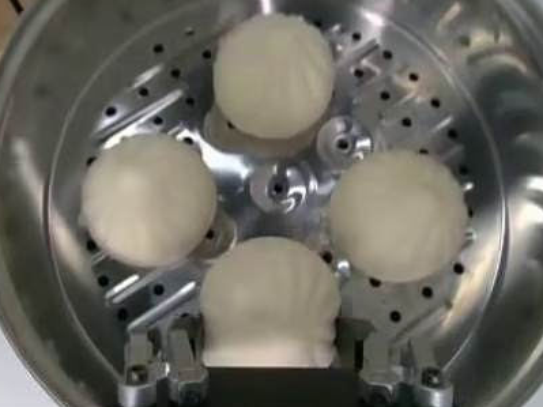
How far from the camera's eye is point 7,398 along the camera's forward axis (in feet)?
1.21

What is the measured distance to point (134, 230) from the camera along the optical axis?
23.2 cm

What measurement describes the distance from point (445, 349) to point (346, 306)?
61 mm

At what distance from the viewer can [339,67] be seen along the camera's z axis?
0.998ft

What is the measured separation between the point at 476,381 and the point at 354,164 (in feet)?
0.46

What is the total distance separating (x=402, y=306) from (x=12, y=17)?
1.47m

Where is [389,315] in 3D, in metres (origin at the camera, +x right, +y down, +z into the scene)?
(0.070, 0.067, 0.270)

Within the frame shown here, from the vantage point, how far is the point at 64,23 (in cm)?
24.0

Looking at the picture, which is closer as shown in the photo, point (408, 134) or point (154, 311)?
point (154, 311)

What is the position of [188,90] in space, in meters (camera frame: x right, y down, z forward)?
(-0.055, -0.074, 0.296)

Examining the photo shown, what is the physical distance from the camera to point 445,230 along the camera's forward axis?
9.51 inches

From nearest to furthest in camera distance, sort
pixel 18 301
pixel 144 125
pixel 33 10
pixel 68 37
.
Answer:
1. pixel 18 301
2. pixel 33 10
3. pixel 68 37
4. pixel 144 125

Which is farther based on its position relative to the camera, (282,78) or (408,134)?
(408,134)

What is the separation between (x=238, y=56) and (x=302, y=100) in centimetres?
4.5

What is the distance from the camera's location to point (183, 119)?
11.45 inches

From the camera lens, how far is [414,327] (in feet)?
0.87

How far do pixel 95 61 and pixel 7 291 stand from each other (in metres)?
0.16

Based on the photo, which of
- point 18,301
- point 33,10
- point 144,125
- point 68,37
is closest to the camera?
point 18,301

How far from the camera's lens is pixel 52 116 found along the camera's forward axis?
0.26m

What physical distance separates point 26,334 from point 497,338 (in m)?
0.23

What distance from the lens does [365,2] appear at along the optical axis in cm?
30.4

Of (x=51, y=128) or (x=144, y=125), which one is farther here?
(x=144, y=125)

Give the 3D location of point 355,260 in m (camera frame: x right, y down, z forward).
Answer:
(0.047, 0.032, 0.257)
